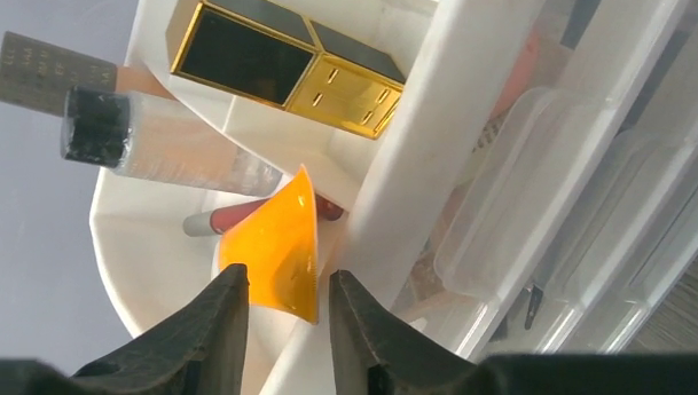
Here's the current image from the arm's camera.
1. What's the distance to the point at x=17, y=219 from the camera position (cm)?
Approx. 47.0 cm.
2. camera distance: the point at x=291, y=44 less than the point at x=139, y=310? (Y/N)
Y.
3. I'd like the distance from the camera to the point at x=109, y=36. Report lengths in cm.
Approx. 43.1 cm.
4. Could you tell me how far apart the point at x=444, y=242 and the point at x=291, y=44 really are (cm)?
Approx. 9.3 cm.
